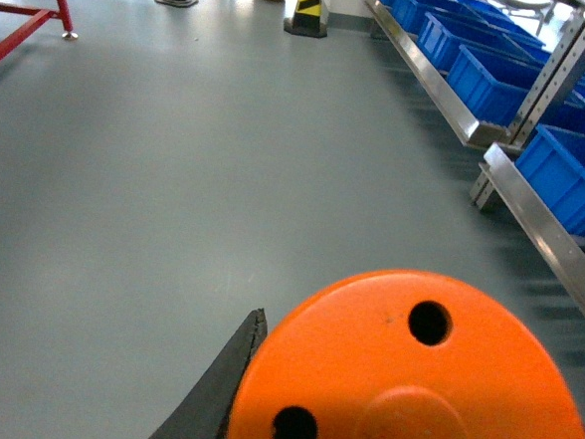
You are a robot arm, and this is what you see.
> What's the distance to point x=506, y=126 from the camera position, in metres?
1.69
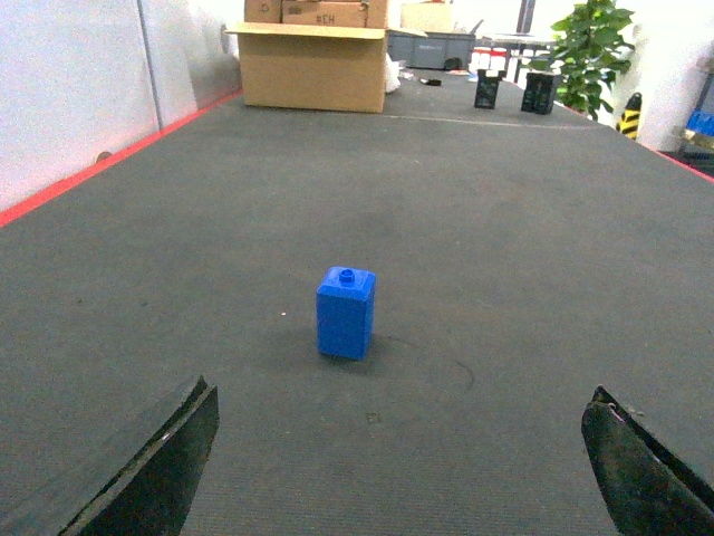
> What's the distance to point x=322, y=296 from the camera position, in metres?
0.39
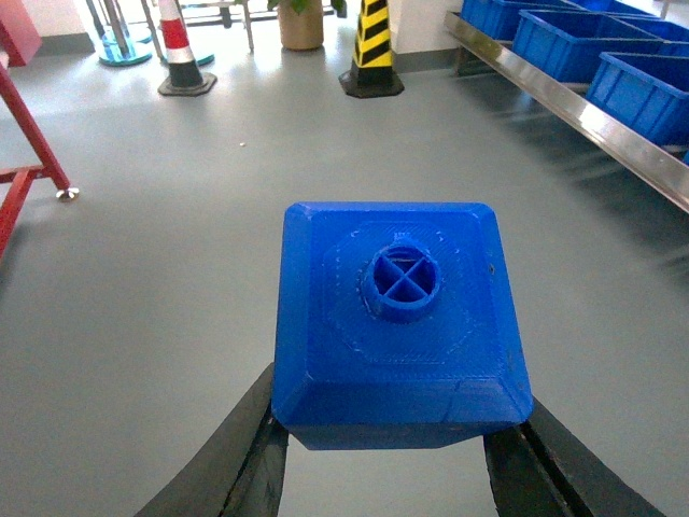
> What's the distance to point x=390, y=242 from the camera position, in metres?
0.08
